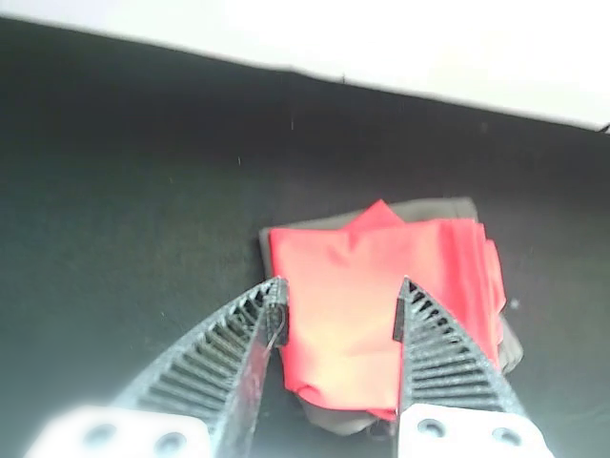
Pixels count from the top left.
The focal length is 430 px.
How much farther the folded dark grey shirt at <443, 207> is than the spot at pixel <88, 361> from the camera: 10.4 cm.
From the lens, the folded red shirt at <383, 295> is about 32.3 cm away.
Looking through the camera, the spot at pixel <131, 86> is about 39.0 cm away.
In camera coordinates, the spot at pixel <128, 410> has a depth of 7.9 cm.
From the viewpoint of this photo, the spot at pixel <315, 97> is 43.2 cm away.
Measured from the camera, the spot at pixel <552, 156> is 47.3 cm away.
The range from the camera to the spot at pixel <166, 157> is 37.2 cm.
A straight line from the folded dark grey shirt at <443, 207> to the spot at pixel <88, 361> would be 32.0 cm long.
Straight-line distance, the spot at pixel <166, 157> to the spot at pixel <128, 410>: 31.7 cm.
